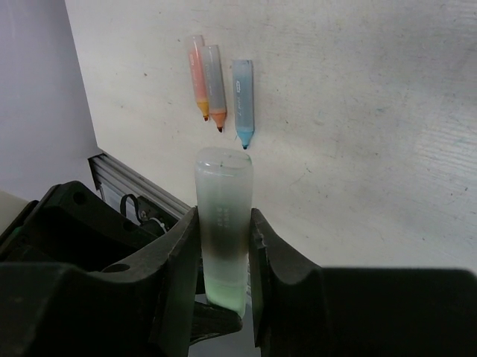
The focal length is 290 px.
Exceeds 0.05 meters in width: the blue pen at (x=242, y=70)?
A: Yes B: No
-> B: No
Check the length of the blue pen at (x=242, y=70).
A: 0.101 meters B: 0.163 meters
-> A: 0.101 meters
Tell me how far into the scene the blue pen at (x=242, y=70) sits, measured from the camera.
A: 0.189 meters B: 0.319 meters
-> B: 0.319 meters
